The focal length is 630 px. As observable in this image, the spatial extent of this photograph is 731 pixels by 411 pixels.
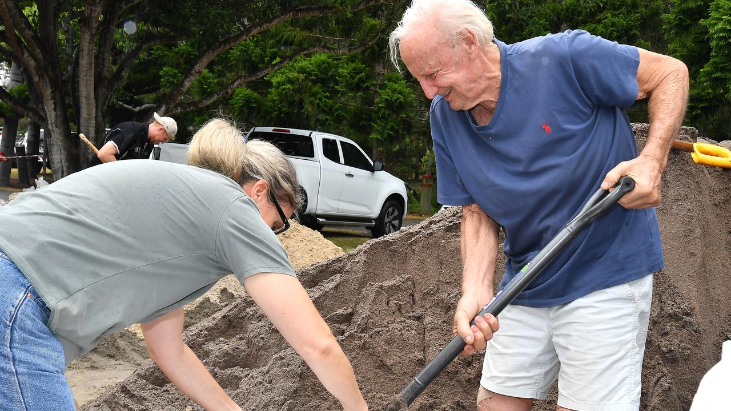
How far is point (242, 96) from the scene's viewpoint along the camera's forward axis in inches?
487

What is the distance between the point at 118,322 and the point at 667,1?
1586cm

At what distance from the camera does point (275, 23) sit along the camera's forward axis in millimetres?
10234

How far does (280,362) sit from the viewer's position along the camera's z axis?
3363 mm

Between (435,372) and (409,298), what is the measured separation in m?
1.74

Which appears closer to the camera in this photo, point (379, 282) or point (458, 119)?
point (458, 119)

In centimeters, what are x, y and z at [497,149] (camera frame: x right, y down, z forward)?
(43, -18, 205)

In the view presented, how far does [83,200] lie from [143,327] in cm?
67

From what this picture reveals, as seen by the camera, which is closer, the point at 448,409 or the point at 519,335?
the point at 519,335

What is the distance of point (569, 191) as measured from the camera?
6.62ft

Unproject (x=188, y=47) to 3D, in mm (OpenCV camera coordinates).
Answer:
(-3233, -2879, 11539)

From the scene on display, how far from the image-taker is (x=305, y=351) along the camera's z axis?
5.26ft

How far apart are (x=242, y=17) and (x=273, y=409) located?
9329 mm

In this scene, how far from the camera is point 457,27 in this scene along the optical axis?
2004 mm

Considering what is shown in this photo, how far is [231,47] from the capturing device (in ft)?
36.6

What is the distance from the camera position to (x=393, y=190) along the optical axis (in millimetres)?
11617

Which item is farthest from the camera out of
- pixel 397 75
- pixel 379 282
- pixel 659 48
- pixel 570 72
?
pixel 659 48

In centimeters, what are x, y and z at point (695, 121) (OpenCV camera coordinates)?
(555, -142, 1065)

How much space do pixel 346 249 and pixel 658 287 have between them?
22.0 feet

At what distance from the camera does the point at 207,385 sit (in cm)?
218

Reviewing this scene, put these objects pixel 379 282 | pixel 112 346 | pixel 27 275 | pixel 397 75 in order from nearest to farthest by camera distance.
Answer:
pixel 27 275, pixel 379 282, pixel 112 346, pixel 397 75

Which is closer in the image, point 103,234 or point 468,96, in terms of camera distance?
point 103,234

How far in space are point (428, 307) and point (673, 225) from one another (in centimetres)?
143
